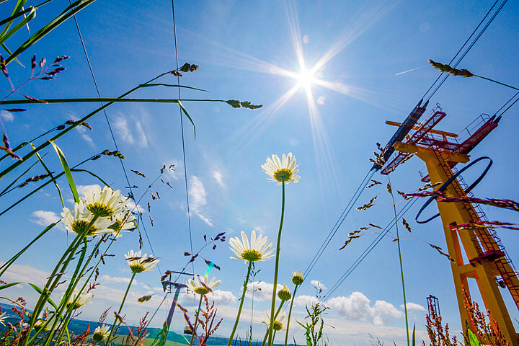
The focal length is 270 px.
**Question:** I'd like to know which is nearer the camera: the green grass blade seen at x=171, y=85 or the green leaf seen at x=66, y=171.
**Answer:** The green leaf.

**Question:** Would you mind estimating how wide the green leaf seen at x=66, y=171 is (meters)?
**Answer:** 0.006 meters.

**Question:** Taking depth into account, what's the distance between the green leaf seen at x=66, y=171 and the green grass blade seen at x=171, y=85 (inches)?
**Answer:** 5.8 inches.

